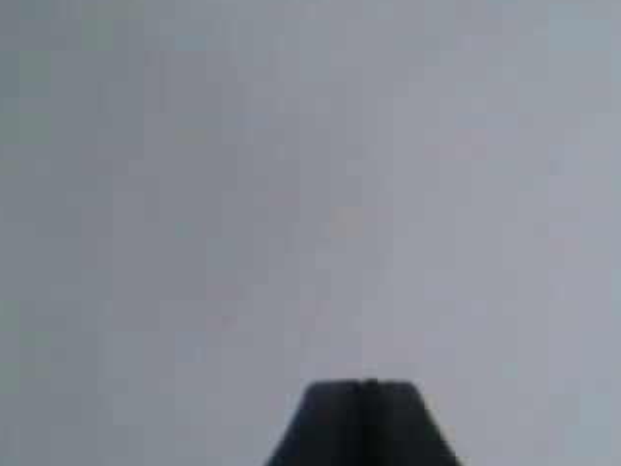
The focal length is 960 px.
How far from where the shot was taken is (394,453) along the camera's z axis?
96 mm

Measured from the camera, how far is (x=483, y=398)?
687 mm

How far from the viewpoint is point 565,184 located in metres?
0.679

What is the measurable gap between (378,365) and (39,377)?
0.739 ft

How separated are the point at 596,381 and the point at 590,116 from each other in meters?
0.194

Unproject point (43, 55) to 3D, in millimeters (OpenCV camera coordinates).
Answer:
(-168, -112, 614)

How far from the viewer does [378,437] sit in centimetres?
9.9

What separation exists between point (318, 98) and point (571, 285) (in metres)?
0.229

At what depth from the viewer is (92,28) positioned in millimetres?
616

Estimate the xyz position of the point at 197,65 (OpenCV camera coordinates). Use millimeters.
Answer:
(-74, -110, 629)

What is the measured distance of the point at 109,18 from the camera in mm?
617

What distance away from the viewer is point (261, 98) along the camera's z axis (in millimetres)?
638

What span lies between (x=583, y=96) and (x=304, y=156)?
206 millimetres

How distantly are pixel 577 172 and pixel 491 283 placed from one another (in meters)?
0.101

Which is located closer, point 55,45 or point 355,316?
point 55,45

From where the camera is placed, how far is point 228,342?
0.655 metres

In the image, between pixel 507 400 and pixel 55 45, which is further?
pixel 507 400

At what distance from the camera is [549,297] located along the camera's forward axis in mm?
687

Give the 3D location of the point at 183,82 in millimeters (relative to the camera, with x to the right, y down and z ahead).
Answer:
(-83, -98, 629)
